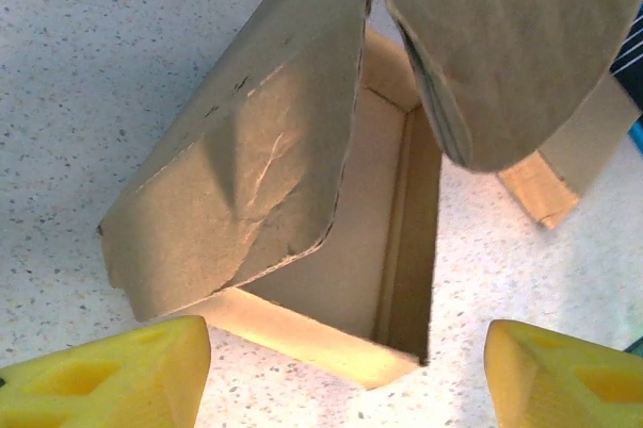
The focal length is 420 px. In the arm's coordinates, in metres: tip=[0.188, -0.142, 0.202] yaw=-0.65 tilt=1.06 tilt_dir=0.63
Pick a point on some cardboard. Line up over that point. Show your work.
Cardboard: at (548, 181)
Where the gripper would land: (198, 389)
Offset right in the image ≈ 0.300 m
Offset up in the image ≈ 0.199 m
Image right, in the arm's axes = (cos(yaw), sin(yaw)) = (cos(-0.65), sin(-0.65)) = (0.796, -0.605)
Image up, in the arm's axes = (-sin(yaw), cos(yaw)) = (0.605, 0.796)
Move = offset right · image right + offset up · image up = 0.300 · (0.796, -0.605) + 0.199 · (0.605, 0.796) = (0.359, -0.023) m
New position = tip + move = (0.188, -0.142) + (0.359, -0.023) = (0.547, -0.165) m
Length of the move = √(0.359² + (-0.023)²) = 0.360 m
Lined up already (within 0.02 m)? 0.360 ≥ 0.02, so no
